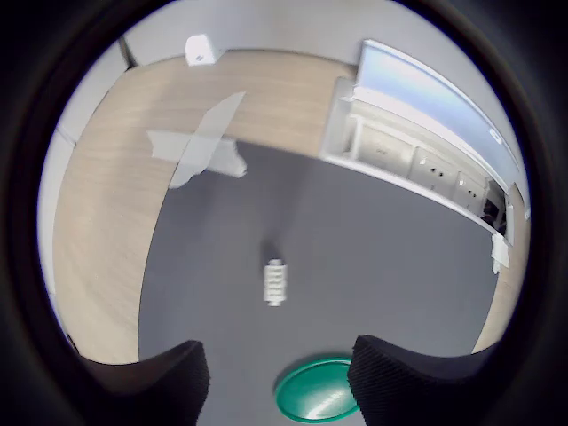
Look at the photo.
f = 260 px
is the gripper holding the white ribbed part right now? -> No, it's lying free on the mat.
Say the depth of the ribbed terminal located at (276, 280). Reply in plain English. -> From where the picture was taken, the ribbed terminal located at (276, 280) is about 157 mm away.
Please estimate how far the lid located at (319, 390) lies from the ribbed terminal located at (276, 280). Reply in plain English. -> Measured in 3D, the distance from the lid located at (319, 390) to the ribbed terminal located at (276, 280) is 107 mm.
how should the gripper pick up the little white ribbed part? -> Pinch gently across its narrow sides.
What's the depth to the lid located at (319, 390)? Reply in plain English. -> The lid located at (319, 390) sits 151 mm from the camera.
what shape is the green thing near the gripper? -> It looks like a rounded oval with a raised rim.
